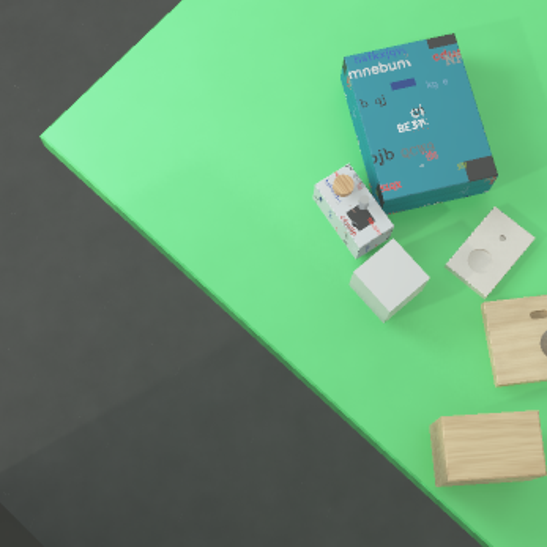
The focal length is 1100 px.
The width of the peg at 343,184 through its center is 1.8 centimetres.
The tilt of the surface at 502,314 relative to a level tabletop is 0°.
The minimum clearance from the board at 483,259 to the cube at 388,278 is 2.9 centimetres.
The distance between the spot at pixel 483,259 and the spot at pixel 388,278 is 10.0 centimetres.
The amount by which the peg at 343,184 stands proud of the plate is 0.8 centimetres.
